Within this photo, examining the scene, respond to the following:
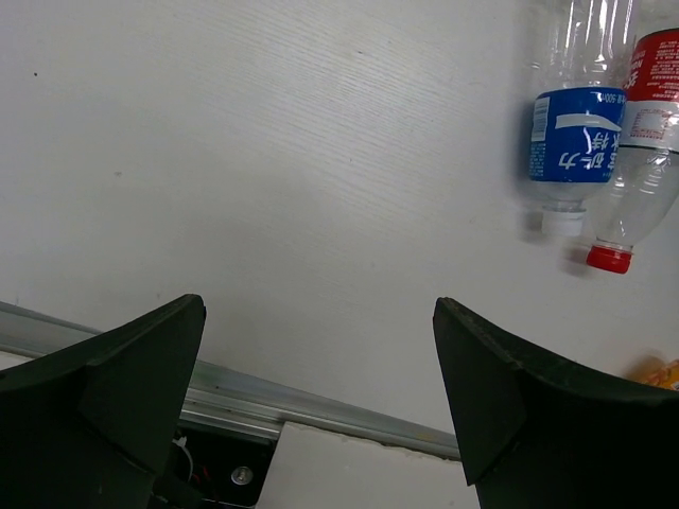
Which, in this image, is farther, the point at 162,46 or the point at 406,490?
the point at 406,490

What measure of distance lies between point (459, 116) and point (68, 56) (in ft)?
1.02

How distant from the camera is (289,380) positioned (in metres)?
0.38

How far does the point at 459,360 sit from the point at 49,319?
35.7 centimetres

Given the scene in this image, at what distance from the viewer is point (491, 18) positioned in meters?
0.34

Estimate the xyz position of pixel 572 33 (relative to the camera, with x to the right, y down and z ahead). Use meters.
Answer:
(0.205, -0.191, 0.350)

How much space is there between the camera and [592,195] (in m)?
0.33

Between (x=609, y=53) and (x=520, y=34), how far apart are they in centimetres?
8.4

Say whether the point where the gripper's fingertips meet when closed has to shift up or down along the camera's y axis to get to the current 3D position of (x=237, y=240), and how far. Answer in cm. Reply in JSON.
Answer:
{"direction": "up", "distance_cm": 3.2}

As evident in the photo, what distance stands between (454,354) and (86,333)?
33.7 centimetres

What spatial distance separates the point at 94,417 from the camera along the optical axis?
0.277 ft

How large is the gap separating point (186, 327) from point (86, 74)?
28.1cm

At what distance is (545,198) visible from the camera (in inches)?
13.78

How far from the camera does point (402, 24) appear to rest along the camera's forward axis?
13.12 inches

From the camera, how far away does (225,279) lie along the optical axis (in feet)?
1.17

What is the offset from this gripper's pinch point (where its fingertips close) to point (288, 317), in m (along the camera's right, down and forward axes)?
(-0.033, 0.035, 0.219)

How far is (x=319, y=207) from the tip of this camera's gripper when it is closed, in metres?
0.21

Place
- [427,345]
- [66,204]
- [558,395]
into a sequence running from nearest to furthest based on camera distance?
[558,395] < [66,204] < [427,345]

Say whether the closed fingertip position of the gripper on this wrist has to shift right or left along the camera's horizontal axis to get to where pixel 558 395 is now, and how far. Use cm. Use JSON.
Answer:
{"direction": "right", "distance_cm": 4.2}

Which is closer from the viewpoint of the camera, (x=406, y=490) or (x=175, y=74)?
(x=175, y=74)

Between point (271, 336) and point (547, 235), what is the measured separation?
270 millimetres

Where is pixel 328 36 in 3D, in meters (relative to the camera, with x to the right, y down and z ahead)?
(-0.002, -0.176, 0.329)

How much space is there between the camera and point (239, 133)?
33.5cm

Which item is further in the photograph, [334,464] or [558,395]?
[334,464]

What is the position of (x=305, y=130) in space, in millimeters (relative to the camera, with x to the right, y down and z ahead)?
(-22, -104, 341)

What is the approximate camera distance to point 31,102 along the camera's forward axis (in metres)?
0.31

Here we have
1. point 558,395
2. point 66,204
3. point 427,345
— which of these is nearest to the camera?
point 558,395
